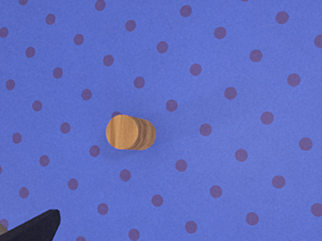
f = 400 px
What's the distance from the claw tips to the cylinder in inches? 10.7 in
